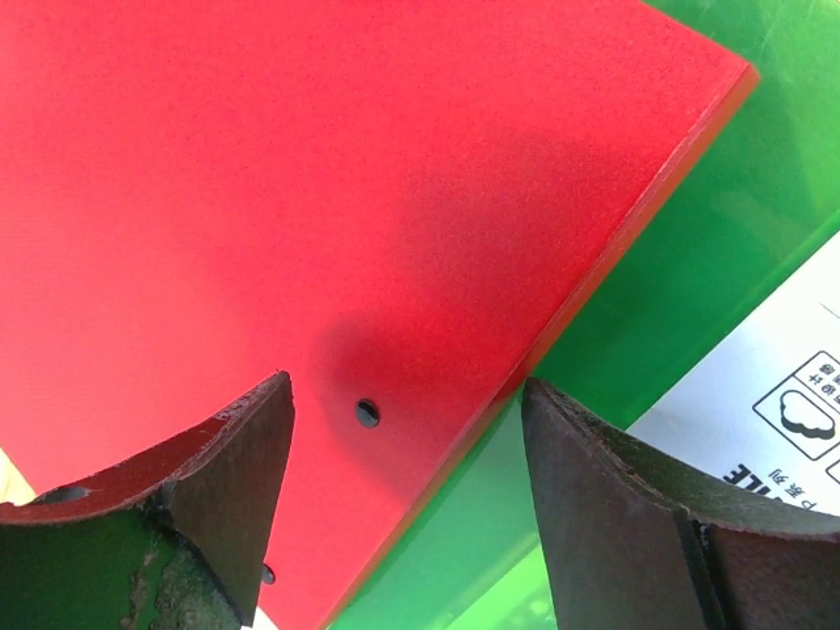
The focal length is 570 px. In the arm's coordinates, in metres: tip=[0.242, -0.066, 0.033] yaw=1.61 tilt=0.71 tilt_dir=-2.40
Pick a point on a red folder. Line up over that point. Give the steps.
Red folder: at (331, 190)
Where the gripper would land: (407, 386)
Offset right in the picture ≈ -0.023 m
Offset up in the picture ≈ 0.049 m
Picture right, in the arm's axes = (cos(yaw), sin(yaw)) = (cos(1.61), sin(1.61)) = (-0.039, 0.999)
Picture up, in the arm's axes = (-sin(yaw), cos(yaw)) = (-0.999, -0.039)
Move = offset right × picture right + offset up × picture up = -0.023 × (-0.039, 0.999) + 0.049 × (-0.999, -0.039) = (-0.048, -0.025) m
New position = tip + move = (0.242, -0.066) + (-0.048, -0.025) = (0.194, -0.091) m
Distance to move = √((-0.048)² + (-0.025)²) = 0.054 m
Lined up already (within 0.02 m)? 0.054 ≥ 0.02, so no
